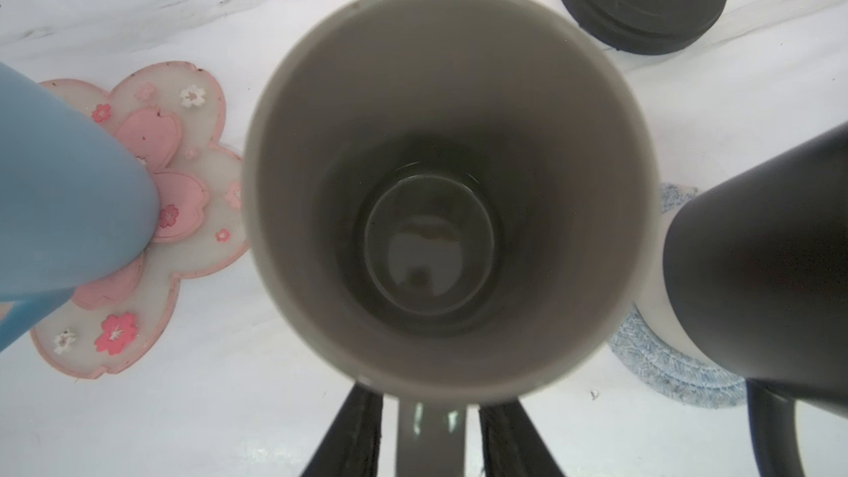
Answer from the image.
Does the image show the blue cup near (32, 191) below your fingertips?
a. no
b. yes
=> a
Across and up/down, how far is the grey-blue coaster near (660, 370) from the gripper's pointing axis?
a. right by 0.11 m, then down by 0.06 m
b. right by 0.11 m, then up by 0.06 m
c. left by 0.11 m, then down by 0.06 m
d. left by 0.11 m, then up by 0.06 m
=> a
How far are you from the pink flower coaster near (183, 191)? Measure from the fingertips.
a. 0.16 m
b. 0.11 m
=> a
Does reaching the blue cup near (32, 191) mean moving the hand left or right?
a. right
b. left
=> b
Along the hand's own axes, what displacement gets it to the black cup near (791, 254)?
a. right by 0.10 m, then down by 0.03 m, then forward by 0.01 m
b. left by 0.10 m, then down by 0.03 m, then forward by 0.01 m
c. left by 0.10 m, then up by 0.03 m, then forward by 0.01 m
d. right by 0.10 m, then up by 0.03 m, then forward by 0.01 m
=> d
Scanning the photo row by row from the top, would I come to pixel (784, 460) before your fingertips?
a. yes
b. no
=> b
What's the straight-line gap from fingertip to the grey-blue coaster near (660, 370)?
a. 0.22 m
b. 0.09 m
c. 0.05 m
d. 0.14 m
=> d
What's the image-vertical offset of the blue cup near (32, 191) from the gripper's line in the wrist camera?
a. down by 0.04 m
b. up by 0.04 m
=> b
